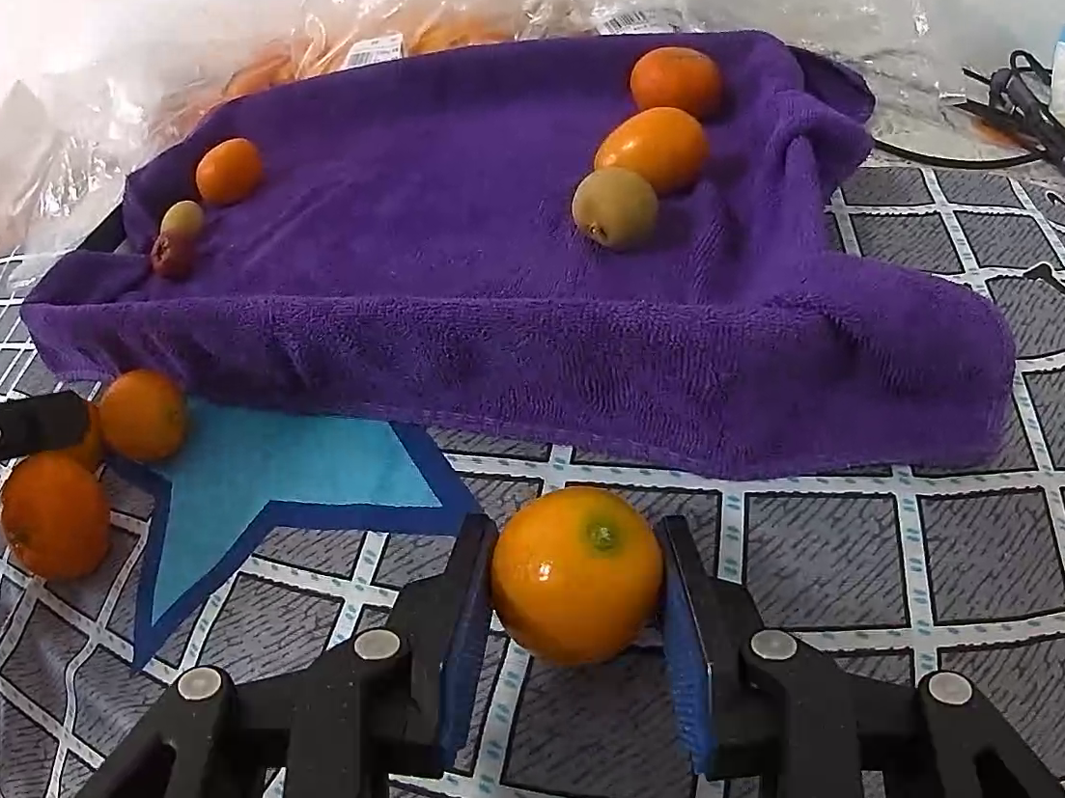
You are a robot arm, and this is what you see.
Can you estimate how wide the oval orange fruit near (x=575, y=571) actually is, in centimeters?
About 3.0 cm

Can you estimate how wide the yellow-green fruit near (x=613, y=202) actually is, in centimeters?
About 2.7 cm

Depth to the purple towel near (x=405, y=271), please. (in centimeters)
About 20.0 cm

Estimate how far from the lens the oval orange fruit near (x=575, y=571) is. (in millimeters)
About 96 mm

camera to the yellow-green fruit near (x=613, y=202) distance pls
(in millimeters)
About 177 mm

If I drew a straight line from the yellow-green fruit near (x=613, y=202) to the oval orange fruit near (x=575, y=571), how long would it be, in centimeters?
About 11.9 cm

